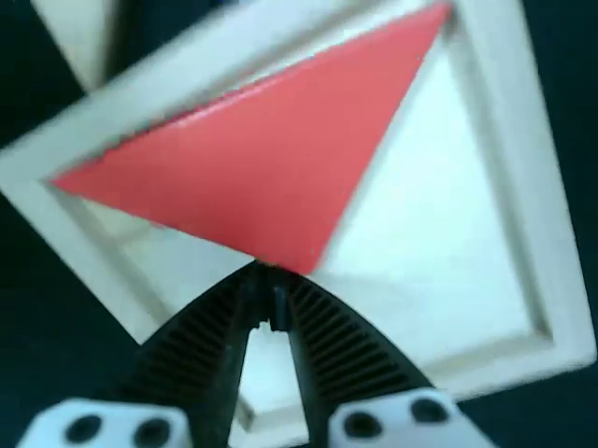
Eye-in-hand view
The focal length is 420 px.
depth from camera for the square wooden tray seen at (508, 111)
10.7 cm.
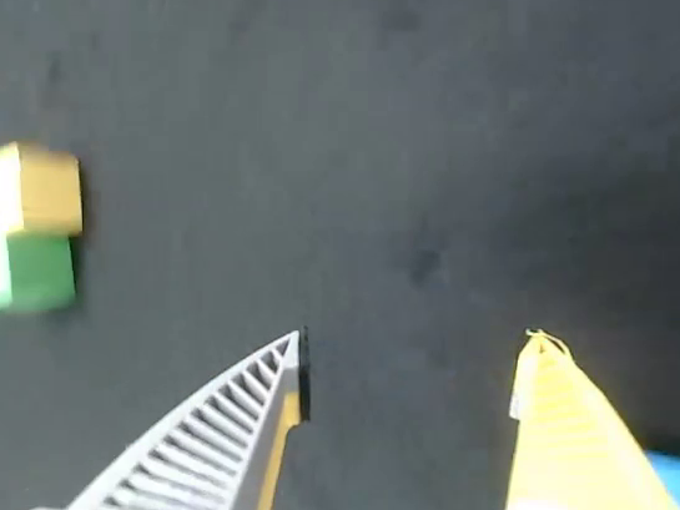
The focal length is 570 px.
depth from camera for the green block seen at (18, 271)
23.7 cm.
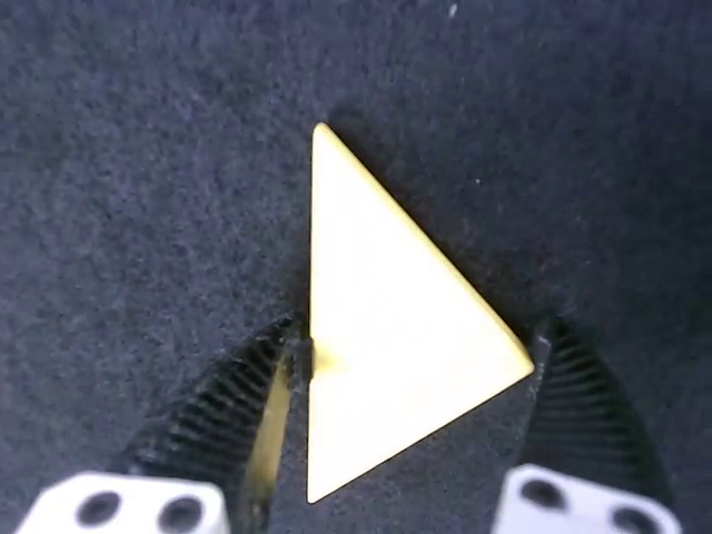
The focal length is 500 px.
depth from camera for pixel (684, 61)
9.0 cm.
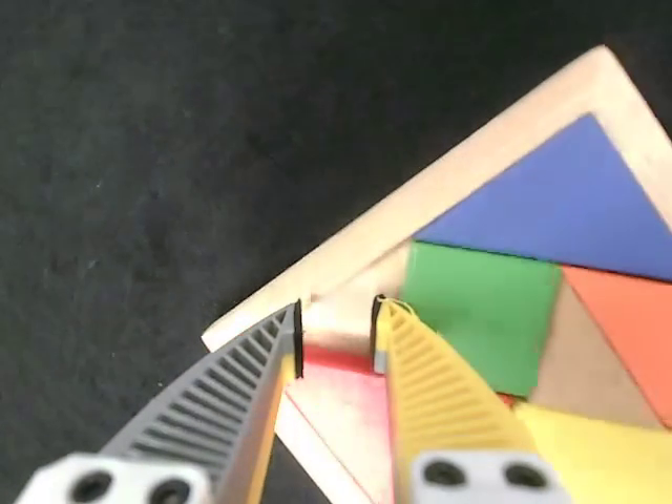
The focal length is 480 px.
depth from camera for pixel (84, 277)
13.6 cm.
